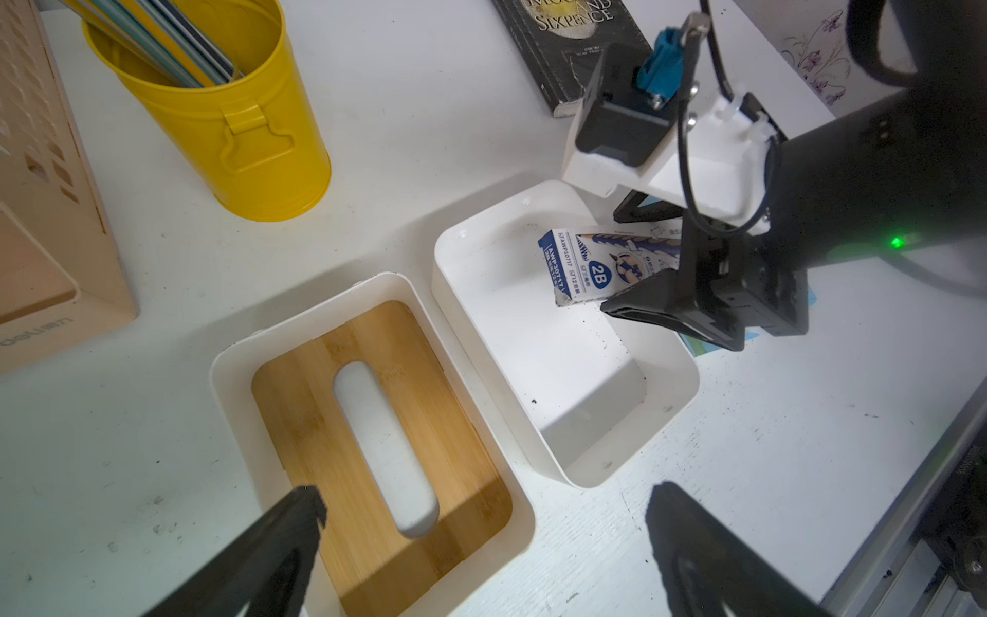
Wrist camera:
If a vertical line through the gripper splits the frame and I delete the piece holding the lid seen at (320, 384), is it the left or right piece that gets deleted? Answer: left
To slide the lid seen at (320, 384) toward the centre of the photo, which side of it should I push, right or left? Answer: left
